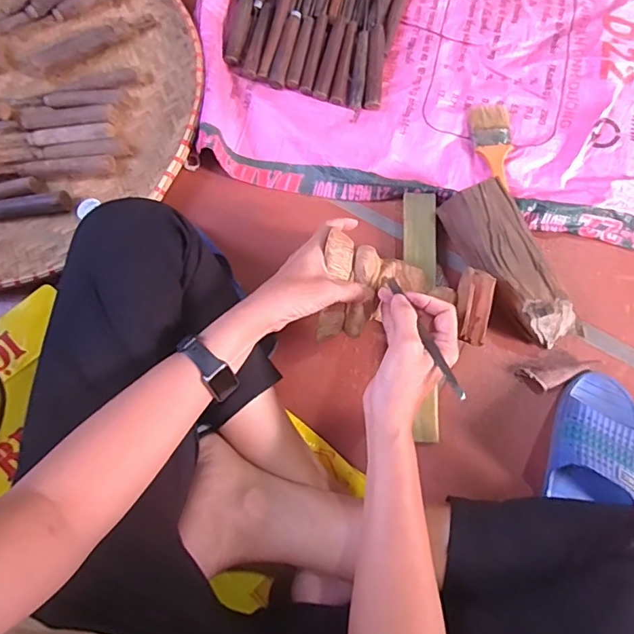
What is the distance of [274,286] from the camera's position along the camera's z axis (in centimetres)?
44.7

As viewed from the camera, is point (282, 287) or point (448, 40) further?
point (448, 40)

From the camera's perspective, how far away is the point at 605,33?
603mm

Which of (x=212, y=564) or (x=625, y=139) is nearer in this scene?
(x=212, y=564)

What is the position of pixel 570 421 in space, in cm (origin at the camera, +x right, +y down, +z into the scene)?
(25.9, 10.4, 50.7)

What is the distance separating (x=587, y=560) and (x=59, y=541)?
0.390m

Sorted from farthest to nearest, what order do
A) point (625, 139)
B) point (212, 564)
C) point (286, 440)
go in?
1. point (625, 139)
2. point (286, 440)
3. point (212, 564)

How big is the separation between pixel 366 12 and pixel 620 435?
23.56 inches

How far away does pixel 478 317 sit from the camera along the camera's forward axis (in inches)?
19.45

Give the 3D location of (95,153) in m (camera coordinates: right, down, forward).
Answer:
(-0.279, -0.208, 0.596)

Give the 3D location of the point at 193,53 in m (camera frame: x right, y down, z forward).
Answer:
(-0.162, -0.349, 0.613)

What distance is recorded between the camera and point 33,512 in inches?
13.08

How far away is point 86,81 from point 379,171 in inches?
16.28

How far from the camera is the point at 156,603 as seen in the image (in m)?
0.398

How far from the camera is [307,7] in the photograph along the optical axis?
0.634 metres

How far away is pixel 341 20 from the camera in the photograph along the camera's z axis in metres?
0.627

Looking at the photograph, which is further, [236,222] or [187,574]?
[236,222]

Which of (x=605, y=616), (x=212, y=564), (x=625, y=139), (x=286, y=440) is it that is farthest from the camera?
(x=625, y=139)

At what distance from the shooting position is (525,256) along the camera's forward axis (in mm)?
527

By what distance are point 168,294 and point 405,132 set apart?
36.8 centimetres

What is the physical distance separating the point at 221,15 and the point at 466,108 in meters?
0.354

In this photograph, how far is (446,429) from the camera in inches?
21.53

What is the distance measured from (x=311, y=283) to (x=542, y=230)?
0.310 metres
